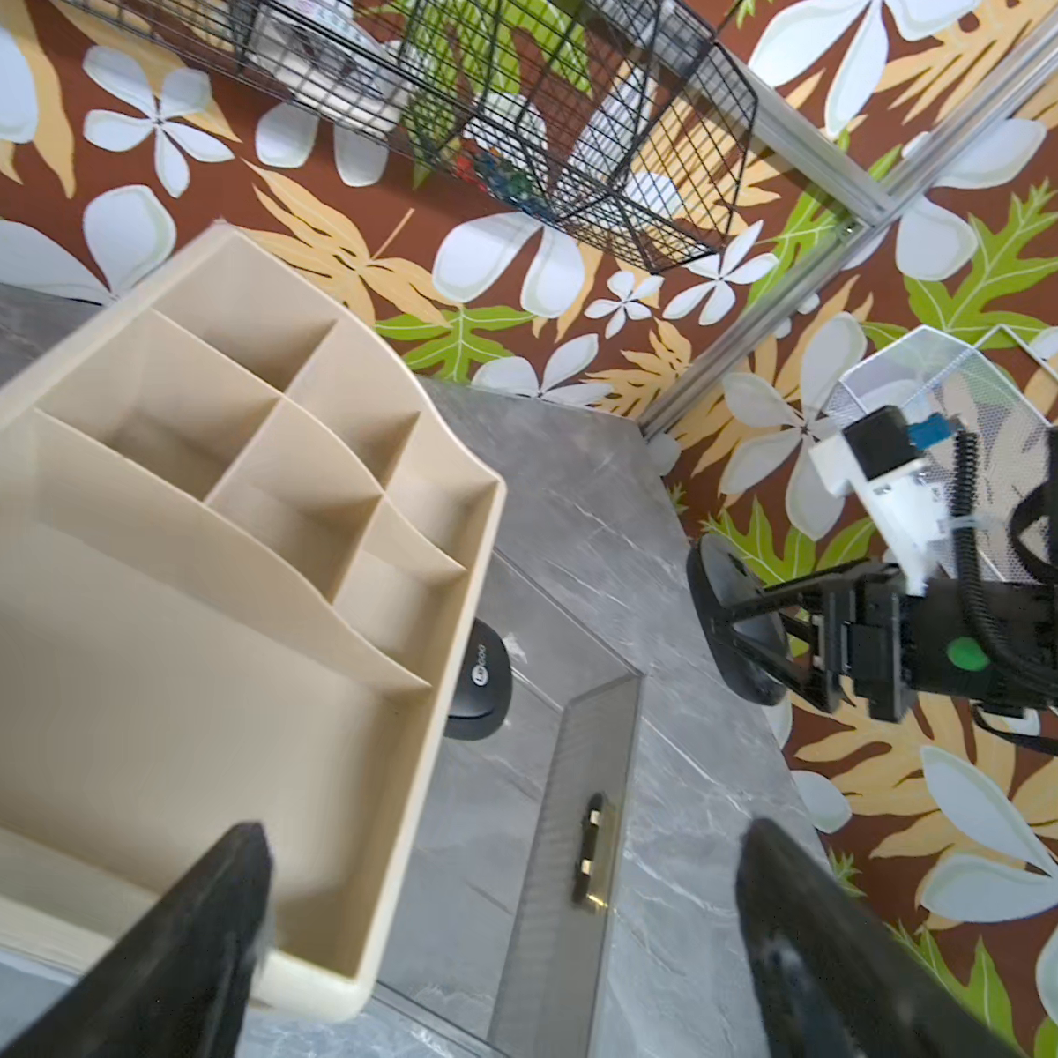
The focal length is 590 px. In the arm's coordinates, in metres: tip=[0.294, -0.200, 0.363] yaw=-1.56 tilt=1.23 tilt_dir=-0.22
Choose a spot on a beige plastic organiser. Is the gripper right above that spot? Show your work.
Beige plastic organiser: pixel (119, 637)
Going straight down, the gripper lands at: (280, 941)
Error right in the picture: about -0.068 m
Error up in the picture: about 0.073 m
Picture right, in the arm's axes = (cos(yaw), sin(yaw)) = (cos(-1.56), sin(-1.56)) = (0.011, -1.000)
Picture up, in the arm's axes = (-sin(yaw), cos(yaw)) = (1.000, 0.011)
Move = error right * picture right + error up * picture up = -0.068 * (0.011, -1.000) + 0.073 * (1.000, 0.011) = (0.072, 0.069) m
New position = tip + move = (0.294, -0.200) + (0.072, 0.069) = (0.366, -0.131) m
Length of the move = sqrt(0.072^2 + 0.069^2) = 0.100 m
Lined up (within 0.02 m)? 0.100 >= 0.02, so no
